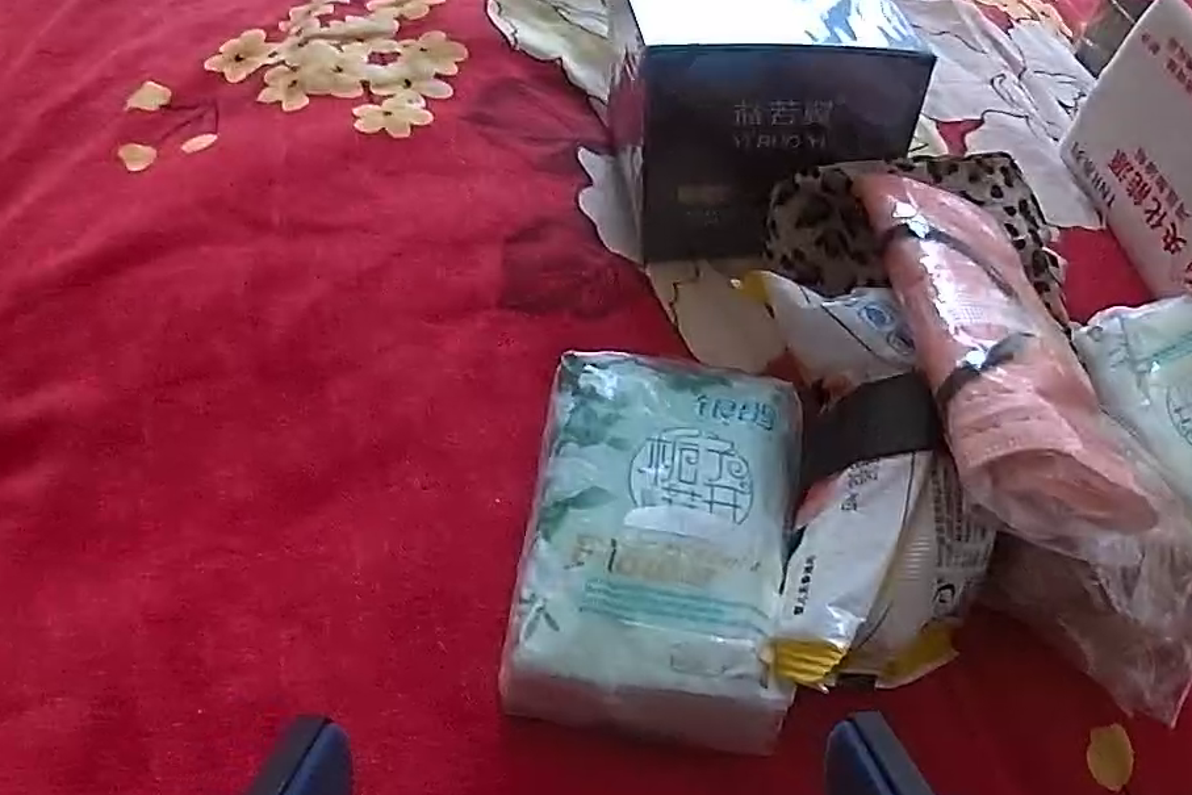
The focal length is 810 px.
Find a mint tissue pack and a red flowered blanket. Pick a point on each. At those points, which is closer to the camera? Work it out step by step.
Mint tissue pack: pixel (657, 553), depth ≈ 14.5 cm
Red flowered blanket: pixel (145, 383), depth ≈ 17.2 cm
Depths: 14.5 < 17.2
Closer: mint tissue pack
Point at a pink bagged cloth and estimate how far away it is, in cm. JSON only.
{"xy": [1012, 383], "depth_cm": 12.6}
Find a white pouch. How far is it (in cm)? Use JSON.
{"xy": [881, 540], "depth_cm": 14.0}
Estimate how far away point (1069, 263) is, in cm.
21.5
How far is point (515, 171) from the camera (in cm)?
22.0
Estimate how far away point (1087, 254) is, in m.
0.217
